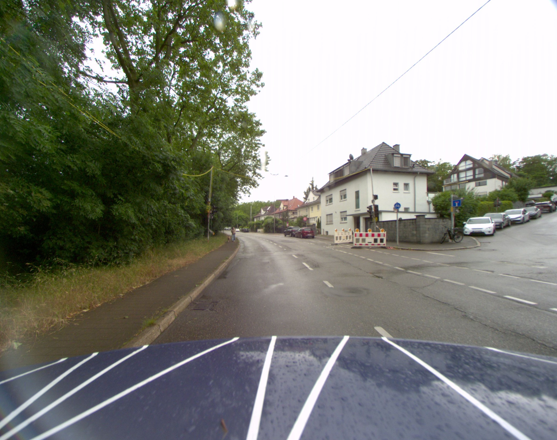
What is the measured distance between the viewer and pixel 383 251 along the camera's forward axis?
13.5 metres

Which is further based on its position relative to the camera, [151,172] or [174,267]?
[174,267]

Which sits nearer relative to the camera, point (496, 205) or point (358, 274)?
point (358, 274)

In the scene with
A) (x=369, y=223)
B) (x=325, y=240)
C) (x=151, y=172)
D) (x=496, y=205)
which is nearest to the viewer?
(x=151, y=172)

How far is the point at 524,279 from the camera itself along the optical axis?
6.08 metres

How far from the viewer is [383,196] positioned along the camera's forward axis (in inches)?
966

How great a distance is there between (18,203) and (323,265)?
871cm

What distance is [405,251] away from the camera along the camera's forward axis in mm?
12802

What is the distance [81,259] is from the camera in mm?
5552

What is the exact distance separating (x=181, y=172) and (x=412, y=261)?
9828 millimetres

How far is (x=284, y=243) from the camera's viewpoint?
71.6 feet

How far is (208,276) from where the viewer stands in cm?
689

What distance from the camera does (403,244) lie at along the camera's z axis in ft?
50.3

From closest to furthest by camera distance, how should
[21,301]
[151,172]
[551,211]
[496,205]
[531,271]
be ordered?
[21,301] → [151,172] → [531,271] → [496,205] → [551,211]

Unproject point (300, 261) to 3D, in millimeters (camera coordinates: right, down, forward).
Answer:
(1039, 1972, 10084)

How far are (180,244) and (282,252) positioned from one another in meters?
6.00

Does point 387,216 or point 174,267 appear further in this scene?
point 387,216

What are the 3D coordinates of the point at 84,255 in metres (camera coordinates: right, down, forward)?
(-5.23, 0.95, 5.64)

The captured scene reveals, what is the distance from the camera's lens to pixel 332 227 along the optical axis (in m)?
32.5

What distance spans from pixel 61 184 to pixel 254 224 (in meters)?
70.4

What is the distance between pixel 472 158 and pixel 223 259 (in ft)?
215

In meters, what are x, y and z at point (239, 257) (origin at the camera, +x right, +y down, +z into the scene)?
(-2.25, 2.15, 12.10)

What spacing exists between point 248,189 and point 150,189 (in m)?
20.5
